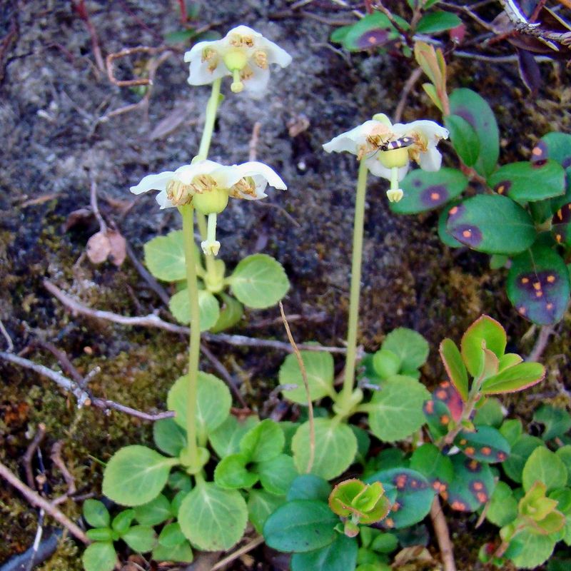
Estimate the distance between the camera and the flower petal at (352,138). (in cm) Round it.
Answer:
14 cm.
What's the range from the camera to the thin brown branch at (174,327) (cm)? Round it.
Answer:
16 cm.
How far are the thin brown branch at (174,327) and the red-spotted leaf at (492,225) from each other (cm)? Round it.
Answer:
5 cm.
Please report how much more distance separates the camera from the basal rosette of leaves at (215,283) than from the moneses uniflora flower at (210,189). (in cm) Round it.
Answer:
3 cm.
How far back from the lens is the red-spotted leaf at (492,225) (cm)? Round it.
Answer:
15 cm.
Check: point (540,308) nearer than 7.2 cm to camera?
Answer:
No.
